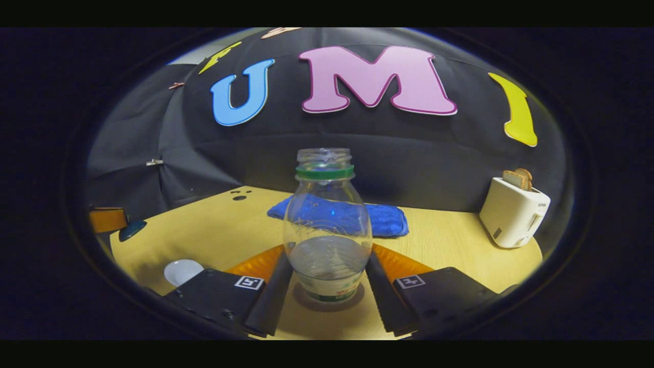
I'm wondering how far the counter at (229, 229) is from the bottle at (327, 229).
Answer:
approx. 31.5 cm
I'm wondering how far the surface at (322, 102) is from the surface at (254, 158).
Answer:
approx. 34.7 cm
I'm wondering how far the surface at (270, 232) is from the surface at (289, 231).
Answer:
approx. 23.2 cm
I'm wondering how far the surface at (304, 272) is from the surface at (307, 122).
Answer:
approx. 42.0 cm
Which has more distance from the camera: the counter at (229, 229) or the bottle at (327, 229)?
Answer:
the counter
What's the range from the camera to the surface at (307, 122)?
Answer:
approx. 39.0 cm
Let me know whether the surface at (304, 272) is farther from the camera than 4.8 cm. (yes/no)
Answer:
yes
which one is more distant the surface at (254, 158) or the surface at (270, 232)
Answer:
the surface at (254, 158)
